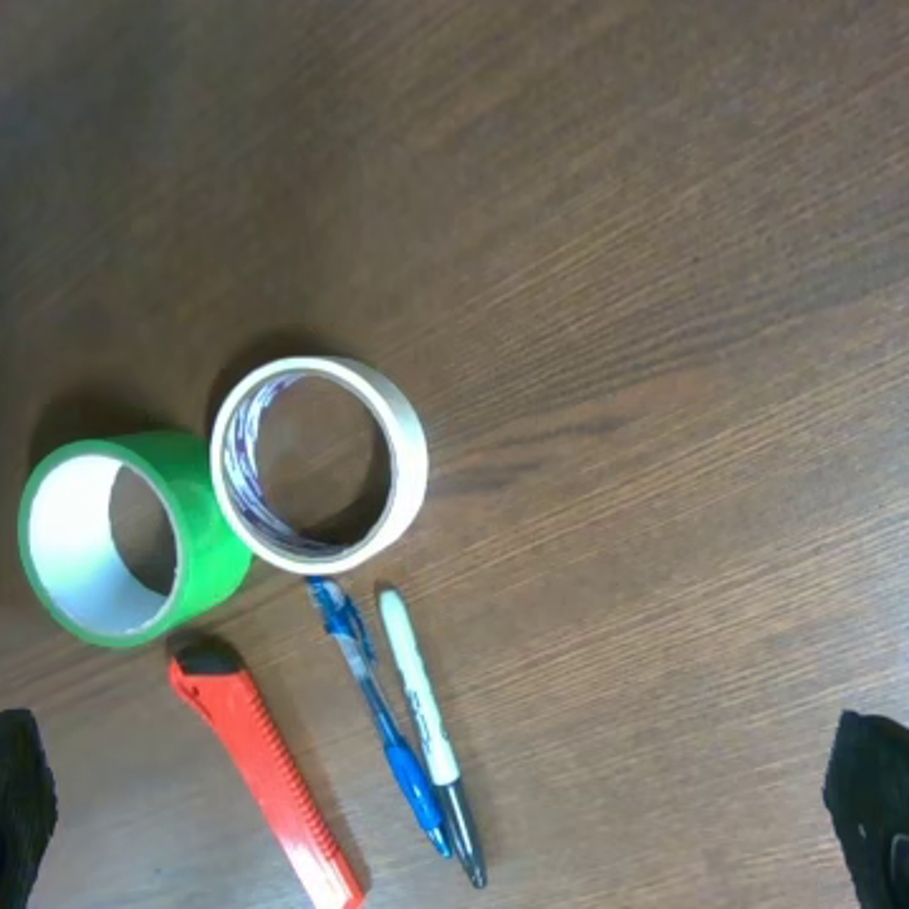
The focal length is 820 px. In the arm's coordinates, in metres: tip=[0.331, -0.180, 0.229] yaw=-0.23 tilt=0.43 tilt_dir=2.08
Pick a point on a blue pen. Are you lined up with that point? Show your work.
Blue pen: pixel (344, 627)
Where the gripper would land: (631, 475)
Error right in the picture ≈ -0.122 m
Error up in the picture ≈ -0.073 m
Picture right, in the arm's axes = (cos(yaw), sin(yaw)) = (cos(-0.23), sin(-0.23)) = (0.974, -0.228)
Picture up, in the arm's axes = (-sin(yaw), cos(yaw)) = (0.228, 0.974)
Move = error right · picture right + error up · picture up = -0.122 · (0.974, -0.228) + (-0.073) · (0.228, 0.974) = (-0.135, -0.043) m
Target = tip + move = (0.331, -0.180) + (-0.135, -0.043) = (0.196, -0.223) m
Length of the move = √((-0.135)² + (-0.043)²) = 0.142 m
Lined up (within 0.02 m)? 0.142 ≥ 0.02, so no
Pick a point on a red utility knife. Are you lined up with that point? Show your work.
Red utility knife: pixel (210, 680)
Where the gripper would land: (631, 475)
Error right in the picture ≈ -0.186 m
Error up in the picture ≈ -0.103 m
Picture right, in the arm's axes = (cos(yaw), sin(yaw)) = (cos(-0.23), sin(-0.23)) = (0.974, -0.228)
Picture up, in the arm's axes = (-sin(yaw), cos(yaw)) = (0.228, 0.974)
Move = error right · picture right + error up · picture up = -0.186 · (0.974, -0.228) + (-0.103) · (0.228, 0.974) = (-0.205, -0.058) m
Target = tip + move = (0.331, -0.180) + (-0.205, -0.058) = (0.126, -0.238) m
Length of the move = √((-0.205)² + (-0.058)²) = 0.213 m
Lined up (within 0.02 m)? 0.213 ≥ 0.02, so no
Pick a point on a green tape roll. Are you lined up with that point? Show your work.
Green tape roll: pixel (92, 592)
Where the gripper would land: (631, 475)
Error right in the picture ≈ -0.238 m
Error up in the picture ≈ -0.062 m
Picture right, in the arm's axes = (cos(yaw), sin(yaw)) = (cos(-0.23), sin(-0.23)) = (0.974, -0.228)
Picture up, in the arm's axes = (-sin(yaw), cos(yaw)) = (0.228, 0.974)
Move = error right · picture right + error up · picture up = -0.238 · (0.974, -0.228) + (-0.062) · (0.228, 0.974) = (-0.246, -0.006) m
Target = tip + move = (0.331, -0.180) + (-0.246, -0.006) = (0.085, -0.186) m
Length of the move = √((-0.246)² + (-0.006)²) = 0.246 m
Lined up (within 0.02 m)? 0.246 ≥ 0.02, so no
